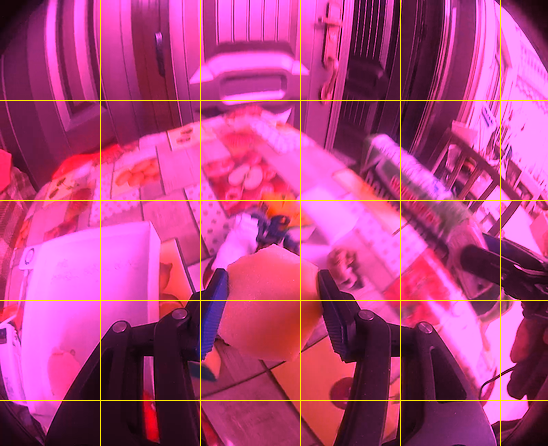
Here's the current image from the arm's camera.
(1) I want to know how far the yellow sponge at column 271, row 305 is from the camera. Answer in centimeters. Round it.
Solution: That's 10 cm.
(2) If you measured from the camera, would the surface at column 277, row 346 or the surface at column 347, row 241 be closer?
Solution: Should be the surface at column 277, row 346.
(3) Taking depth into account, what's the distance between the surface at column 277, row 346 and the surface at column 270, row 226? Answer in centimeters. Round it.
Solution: Straight line: 14 cm.
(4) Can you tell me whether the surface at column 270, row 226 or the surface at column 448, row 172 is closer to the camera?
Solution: the surface at column 270, row 226
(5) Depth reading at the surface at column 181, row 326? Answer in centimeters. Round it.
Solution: Around 7 cm.
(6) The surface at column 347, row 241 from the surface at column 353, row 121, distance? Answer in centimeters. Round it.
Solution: 175 cm
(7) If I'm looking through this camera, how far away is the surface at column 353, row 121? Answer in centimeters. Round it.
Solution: The camera is 162 cm from the surface at column 353, row 121.
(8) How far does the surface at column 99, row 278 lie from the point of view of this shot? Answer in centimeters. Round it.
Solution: It's about 23 cm away.
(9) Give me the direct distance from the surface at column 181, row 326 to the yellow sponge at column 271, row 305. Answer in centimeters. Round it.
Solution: Around 5 cm.
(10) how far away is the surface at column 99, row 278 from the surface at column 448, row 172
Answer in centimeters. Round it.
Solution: Roughly 108 cm in a straight line.
